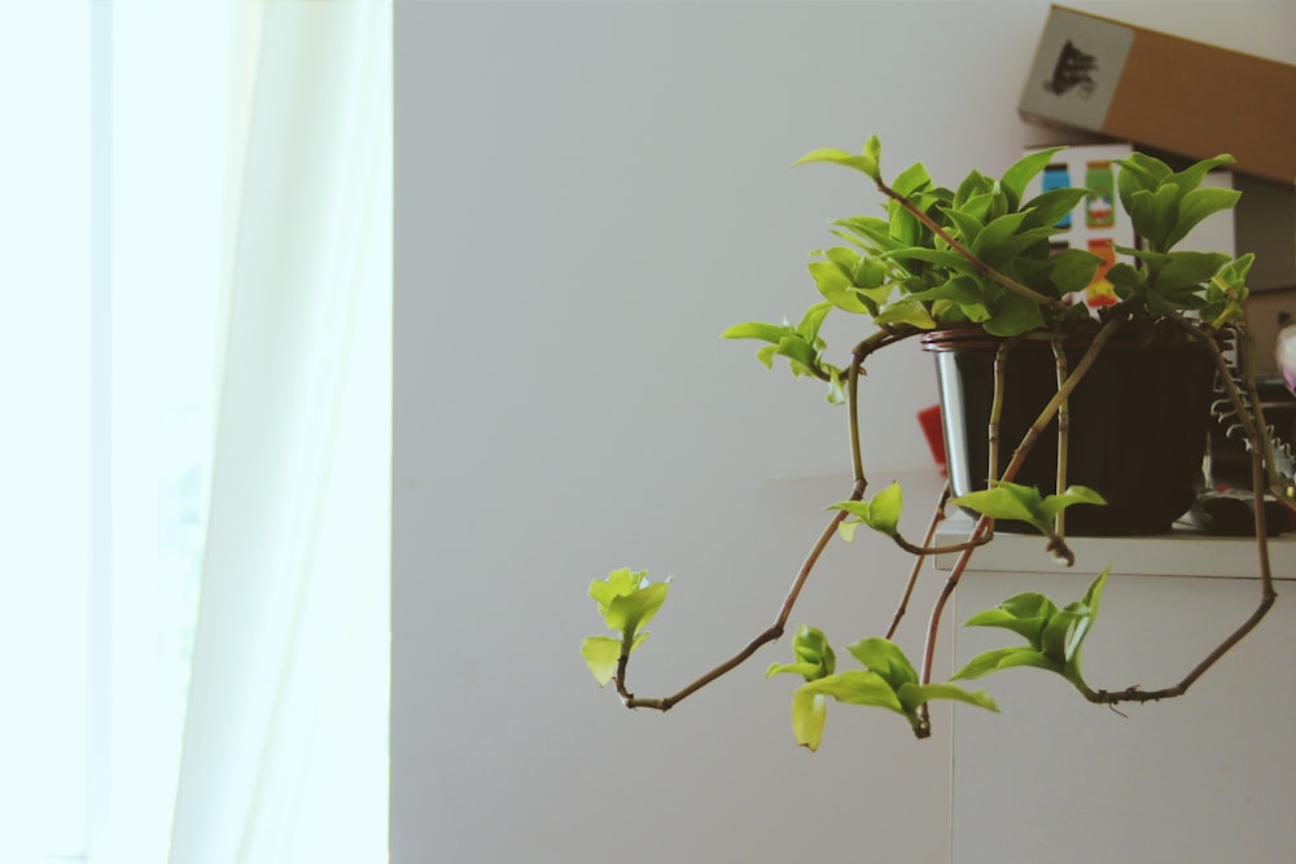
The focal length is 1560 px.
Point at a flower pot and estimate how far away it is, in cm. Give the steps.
Location: (1107, 422)
Edge pixels: (941, 394), (1205, 448)
Apparent size = sqrt((1205 - 941)^2 + (448 - 394)^2) = 269 px
Actual size ≈ 13.5 cm
Depth = focal length * actual size / apparent size = 1560 * 13.5 / 269 = 78.3 cm
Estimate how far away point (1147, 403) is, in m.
0.78
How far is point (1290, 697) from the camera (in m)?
0.74
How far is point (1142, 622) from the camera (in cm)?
75.4
